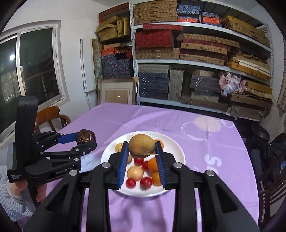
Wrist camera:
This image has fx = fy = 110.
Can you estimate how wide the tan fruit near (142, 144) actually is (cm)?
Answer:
2.8
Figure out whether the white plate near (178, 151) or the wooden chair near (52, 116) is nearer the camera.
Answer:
white plate
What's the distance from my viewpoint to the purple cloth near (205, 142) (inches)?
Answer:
15.2
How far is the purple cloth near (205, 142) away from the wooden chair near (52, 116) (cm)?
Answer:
123.9
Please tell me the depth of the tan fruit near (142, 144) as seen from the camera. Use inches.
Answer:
4.3
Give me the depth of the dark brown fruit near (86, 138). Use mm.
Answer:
194
